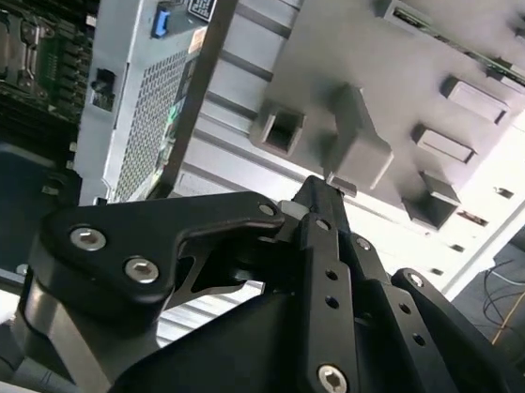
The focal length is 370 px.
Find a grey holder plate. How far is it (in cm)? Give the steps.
Position in the image: (438, 103)
Opposite edges: (295, 27), (509, 126)
Apparent size = sqrt((509 - 295)**2 + (126 - 27)**2) = 236 px
Physical size ~ 21.4 cm
Distance from the camera = focal length * physical size / apparent size = 370 * 21.4 / 236 = 33.6 cm
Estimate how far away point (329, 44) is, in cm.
31.3
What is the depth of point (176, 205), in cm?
9.7
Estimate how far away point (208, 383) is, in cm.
6.2
